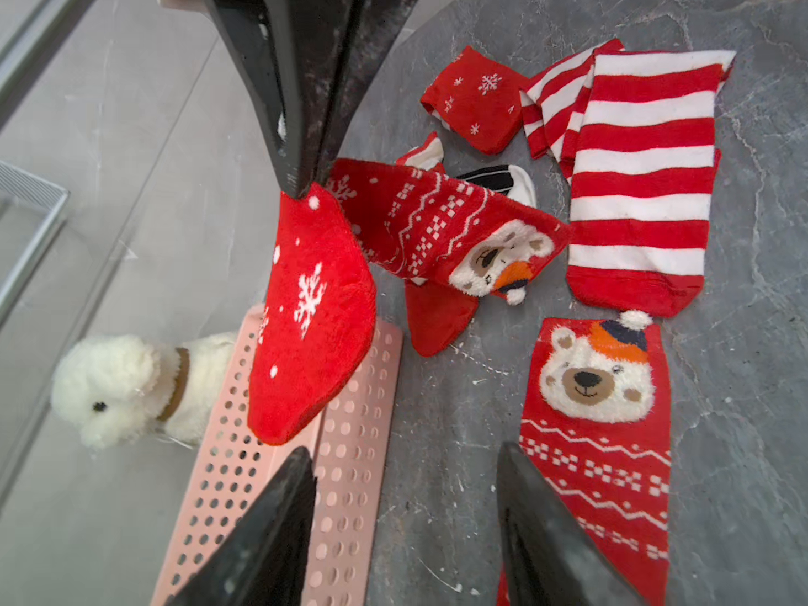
Sideways move to line up with the matching bear sock at (596, 431), please. -> 4.3 inches right
In the wrist view, how should the gripper be shifted to sit in line with the hanging bear sock at (316, 333)? -> 1.1 inches left, 0.6 inches up
How far should the end effector advance along its axis to be level with the matching bear sock at (596, 431)? -> 3.3 inches
